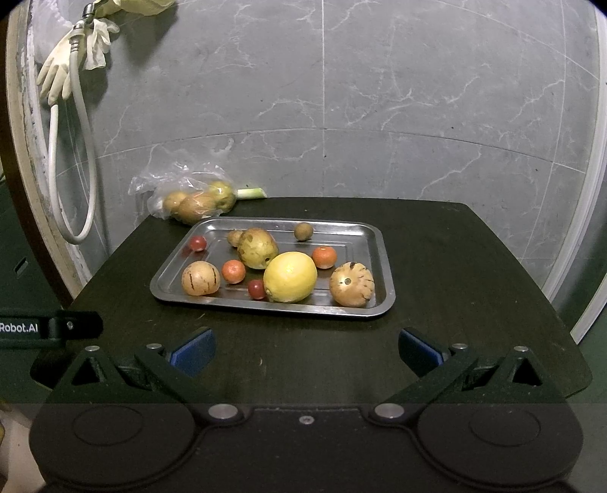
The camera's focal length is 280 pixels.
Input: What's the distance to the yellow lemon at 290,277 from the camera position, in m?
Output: 0.307 m.
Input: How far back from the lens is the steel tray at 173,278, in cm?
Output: 37.4 cm.
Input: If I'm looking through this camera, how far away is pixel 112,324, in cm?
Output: 30.1 cm.
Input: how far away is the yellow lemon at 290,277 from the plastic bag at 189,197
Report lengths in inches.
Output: 11.6 in.
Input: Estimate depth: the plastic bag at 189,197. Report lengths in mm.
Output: 477 mm.
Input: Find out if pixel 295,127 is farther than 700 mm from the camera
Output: No.
